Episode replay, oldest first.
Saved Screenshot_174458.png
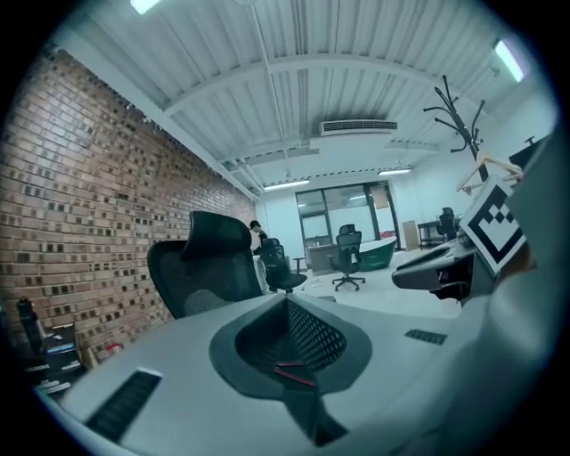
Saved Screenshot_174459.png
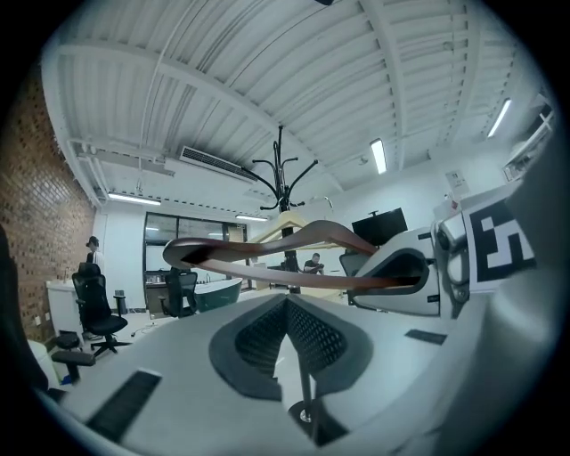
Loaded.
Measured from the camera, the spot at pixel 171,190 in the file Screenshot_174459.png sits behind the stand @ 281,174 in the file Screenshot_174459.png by 3.16 metres.
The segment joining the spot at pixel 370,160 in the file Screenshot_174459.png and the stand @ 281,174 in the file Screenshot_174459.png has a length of 5.10 metres.
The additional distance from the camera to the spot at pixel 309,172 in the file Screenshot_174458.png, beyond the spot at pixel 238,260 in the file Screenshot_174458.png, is 5.21 metres.
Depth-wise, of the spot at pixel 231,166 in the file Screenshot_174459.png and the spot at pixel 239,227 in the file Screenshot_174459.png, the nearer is the spot at pixel 231,166 in the file Screenshot_174459.png.
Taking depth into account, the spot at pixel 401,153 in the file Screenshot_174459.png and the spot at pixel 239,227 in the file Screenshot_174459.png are 9.10 metres apart.
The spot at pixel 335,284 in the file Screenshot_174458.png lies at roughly 4.05 metres from the camera.
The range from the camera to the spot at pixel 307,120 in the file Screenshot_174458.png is 3.08 metres.
